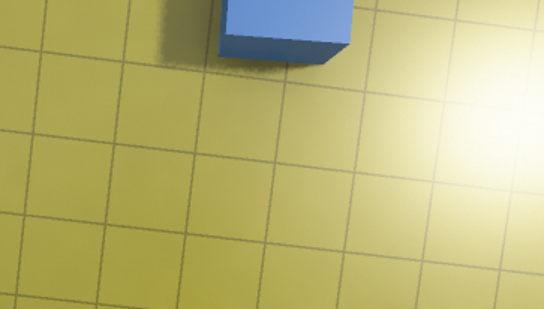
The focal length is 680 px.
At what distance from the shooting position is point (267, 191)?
0.597 ft

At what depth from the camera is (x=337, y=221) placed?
7.26 inches

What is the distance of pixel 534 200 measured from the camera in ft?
0.630

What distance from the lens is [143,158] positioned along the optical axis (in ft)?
0.583

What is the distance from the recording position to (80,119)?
0.576ft

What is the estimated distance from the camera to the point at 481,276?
0.621ft
